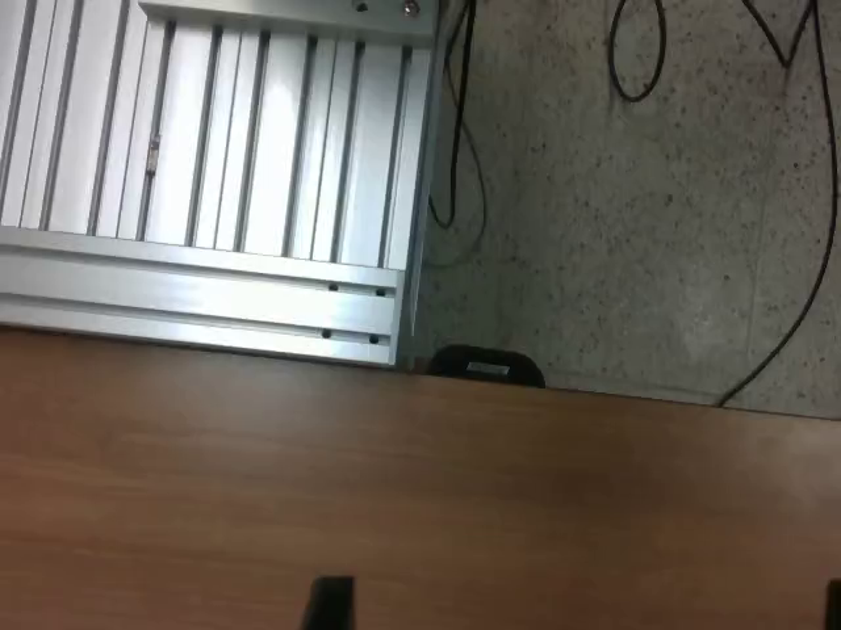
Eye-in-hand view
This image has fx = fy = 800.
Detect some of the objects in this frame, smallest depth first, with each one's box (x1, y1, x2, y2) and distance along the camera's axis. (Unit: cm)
1. silver aluminum platform: [0, 0, 438, 365]; 49.7 cm
2. black plastic object: [427, 345, 545, 388]; 84.7 cm

